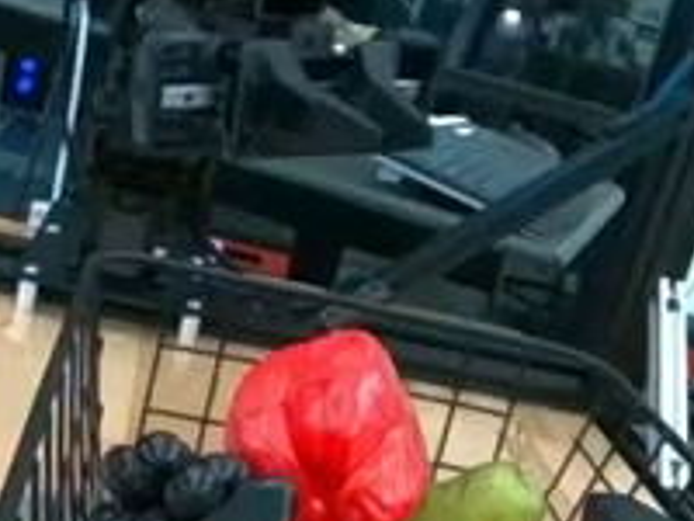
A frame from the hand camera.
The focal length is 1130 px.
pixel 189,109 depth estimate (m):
0.555
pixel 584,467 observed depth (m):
0.788
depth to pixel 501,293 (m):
0.981
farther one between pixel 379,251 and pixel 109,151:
pixel 379,251
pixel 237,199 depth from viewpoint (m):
1.236
